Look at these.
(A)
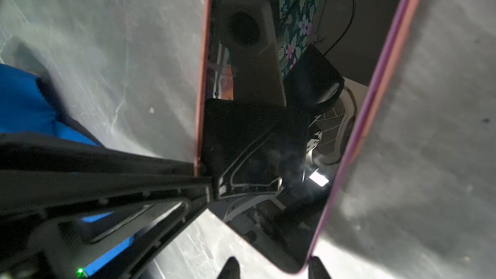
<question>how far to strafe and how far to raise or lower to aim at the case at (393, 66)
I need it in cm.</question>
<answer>4.3 cm to the right / 7.6 cm up</answer>
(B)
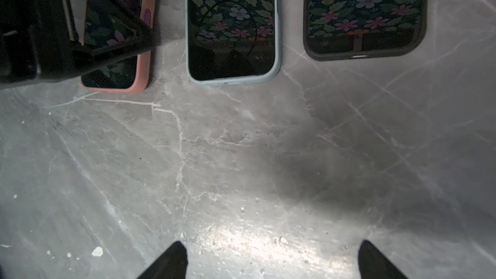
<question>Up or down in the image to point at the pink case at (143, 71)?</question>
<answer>up</answer>
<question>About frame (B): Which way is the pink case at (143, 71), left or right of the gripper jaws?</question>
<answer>left</answer>
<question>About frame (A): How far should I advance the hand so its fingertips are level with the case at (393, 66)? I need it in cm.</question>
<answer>approx. 1.5 cm</answer>
